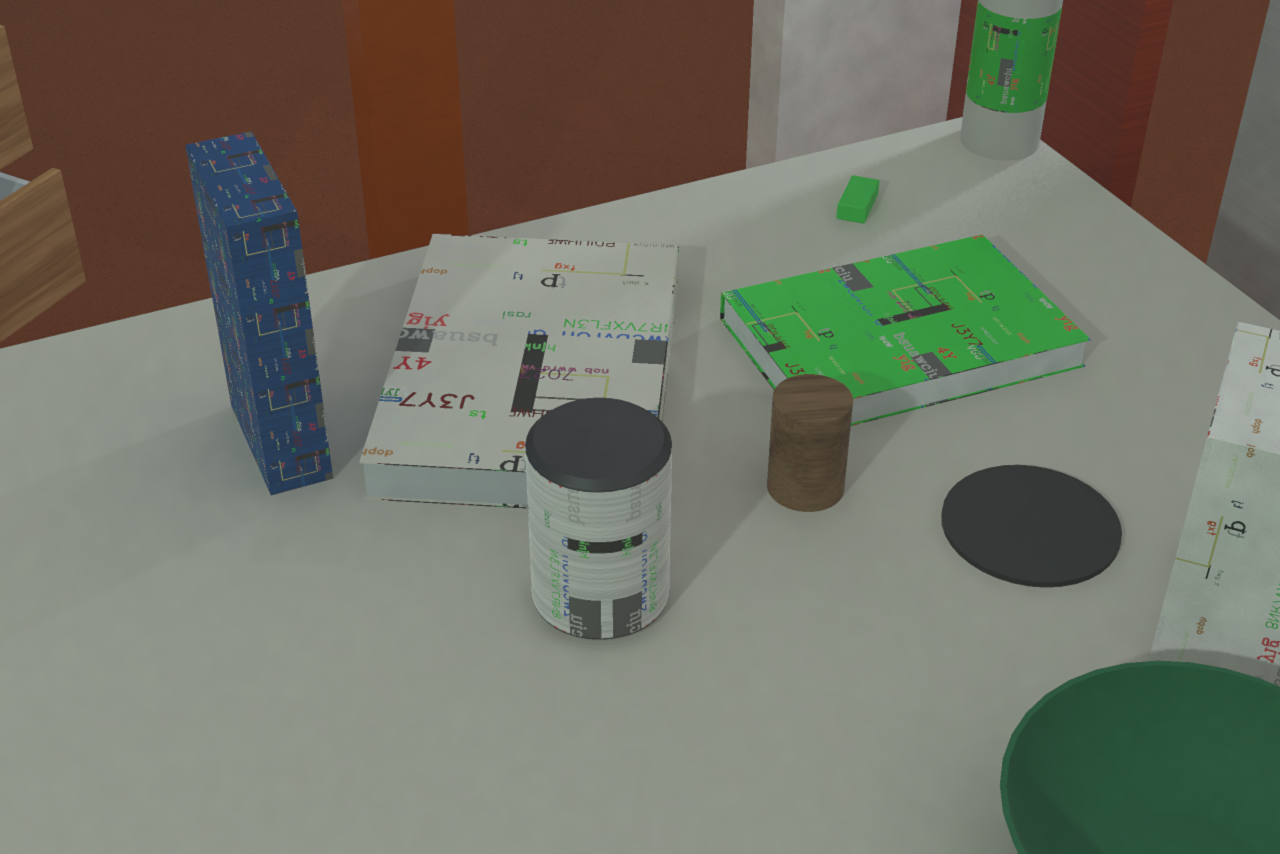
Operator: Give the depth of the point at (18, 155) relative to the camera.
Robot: Roughly 1.929 meters.
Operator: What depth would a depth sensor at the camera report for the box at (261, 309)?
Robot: Roughly 0.938 meters.
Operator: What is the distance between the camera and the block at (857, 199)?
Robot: Roughly 1.251 meters.
